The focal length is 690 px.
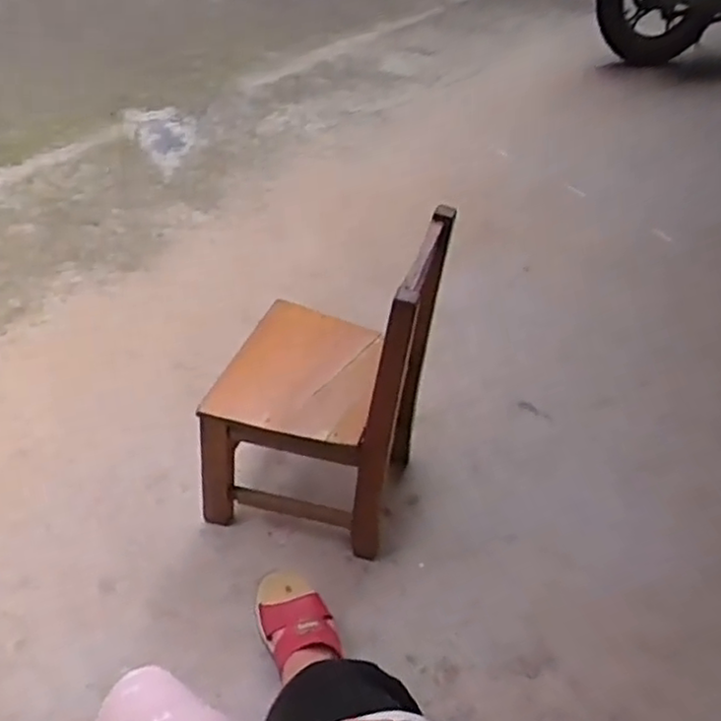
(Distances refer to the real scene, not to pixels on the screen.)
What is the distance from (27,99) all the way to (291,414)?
1.91 metres

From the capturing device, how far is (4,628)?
956mm

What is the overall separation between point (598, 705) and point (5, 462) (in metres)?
0.97

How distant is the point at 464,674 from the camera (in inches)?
37.56

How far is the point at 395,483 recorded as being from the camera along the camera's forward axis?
1.21 m

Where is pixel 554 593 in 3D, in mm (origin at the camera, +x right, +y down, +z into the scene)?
(309, 372, 1096)

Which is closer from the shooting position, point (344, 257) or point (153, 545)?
point (153, 545)

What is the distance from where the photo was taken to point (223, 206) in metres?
1.94

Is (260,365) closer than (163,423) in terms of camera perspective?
Yes

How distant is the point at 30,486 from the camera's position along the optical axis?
43.55 inches

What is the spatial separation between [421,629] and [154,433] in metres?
0.58

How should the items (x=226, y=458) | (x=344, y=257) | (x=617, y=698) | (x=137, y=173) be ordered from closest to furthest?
(x=617, y=698), (x=226, y=458), (x=344, y=257), (x=137, y=173)

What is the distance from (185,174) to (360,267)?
30.94 inches

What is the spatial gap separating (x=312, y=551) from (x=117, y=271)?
0.94m

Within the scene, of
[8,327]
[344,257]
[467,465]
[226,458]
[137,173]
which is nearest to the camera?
[226,458]

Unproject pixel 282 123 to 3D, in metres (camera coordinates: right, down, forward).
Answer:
(-0.270, -0.816, 2.366)

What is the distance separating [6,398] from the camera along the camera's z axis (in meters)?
1.23

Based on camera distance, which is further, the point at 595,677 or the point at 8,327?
the point at 8,327

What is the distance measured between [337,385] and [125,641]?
1.507ft

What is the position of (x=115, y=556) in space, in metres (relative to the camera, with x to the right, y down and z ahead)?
(-0.371, 0.296, 1.041)

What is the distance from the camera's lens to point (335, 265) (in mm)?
1673

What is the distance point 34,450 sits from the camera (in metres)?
1.15

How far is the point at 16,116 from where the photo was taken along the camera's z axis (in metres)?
2.18
